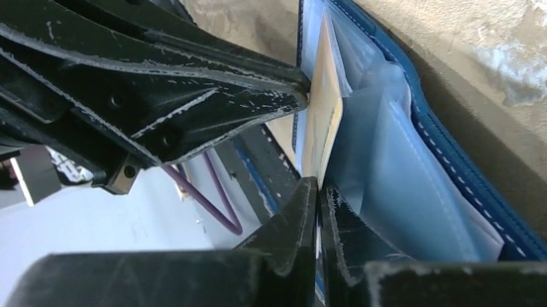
measured fingertip distance to the gold-tan VIP card located at <325, 104> (m) = 0.033
